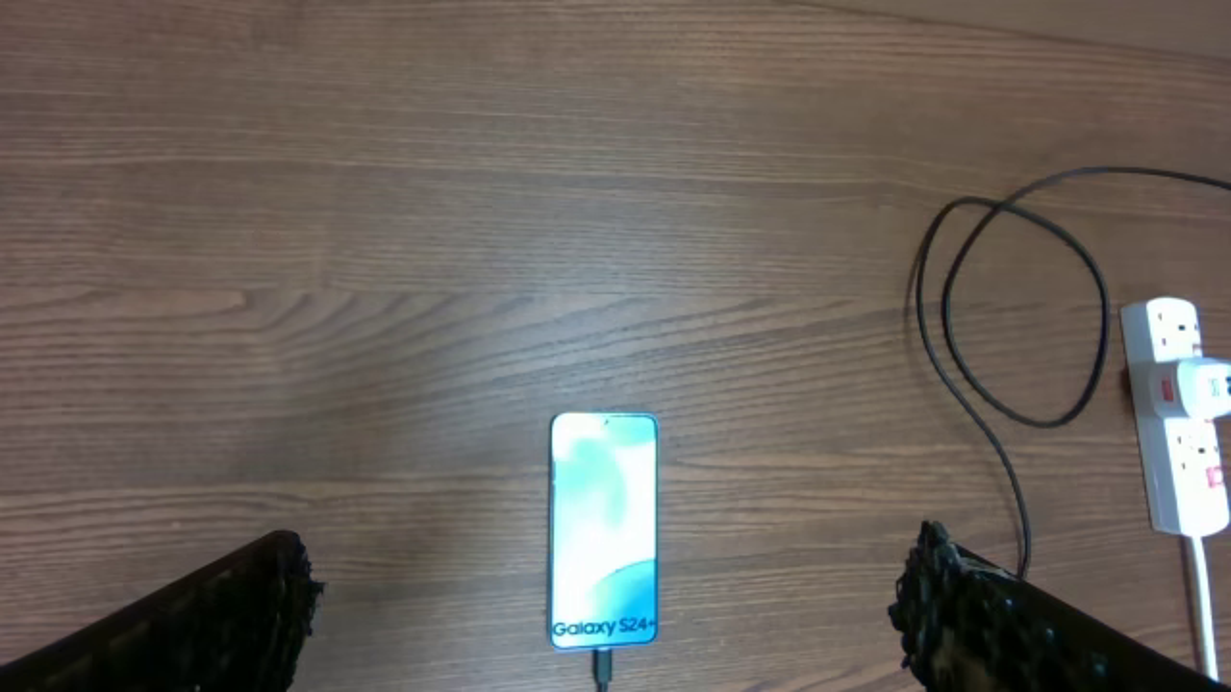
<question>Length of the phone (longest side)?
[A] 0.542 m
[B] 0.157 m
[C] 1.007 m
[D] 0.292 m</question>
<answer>[B] 0.157 m</answer>
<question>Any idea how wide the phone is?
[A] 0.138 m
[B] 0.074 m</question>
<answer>[B] 0.074 m</answer>
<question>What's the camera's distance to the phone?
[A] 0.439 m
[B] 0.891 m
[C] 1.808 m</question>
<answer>[A] 0.439 m</answer>
